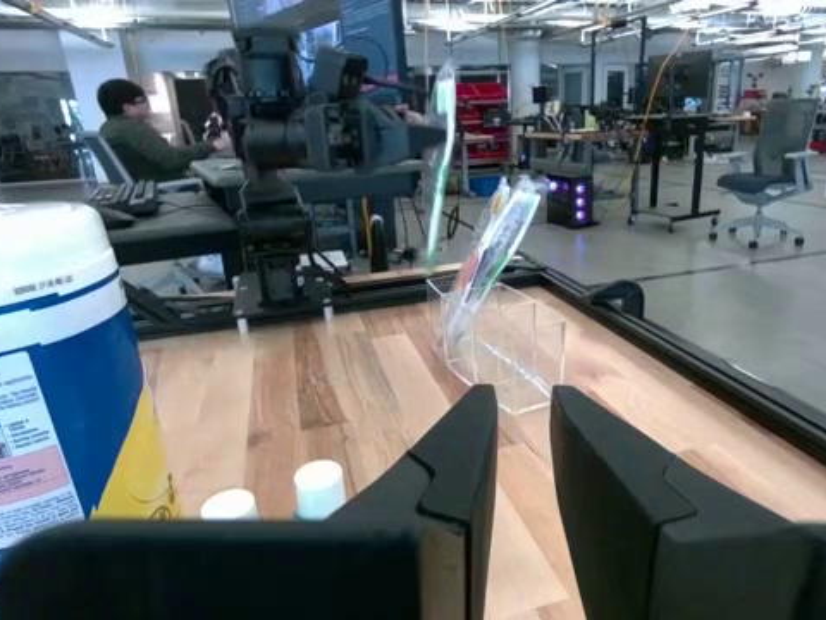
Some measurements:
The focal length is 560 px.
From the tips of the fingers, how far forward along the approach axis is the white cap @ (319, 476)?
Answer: That'd be 12.2 cm.
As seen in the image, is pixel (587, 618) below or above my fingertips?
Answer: Pixel (587, 618) appears below the fingertips in the image.
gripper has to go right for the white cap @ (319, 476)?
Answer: no
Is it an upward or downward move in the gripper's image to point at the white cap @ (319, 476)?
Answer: Needs to go down.
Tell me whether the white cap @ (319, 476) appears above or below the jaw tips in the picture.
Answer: The white cap @ (319, 476) appears below the jaw tips in the picture.
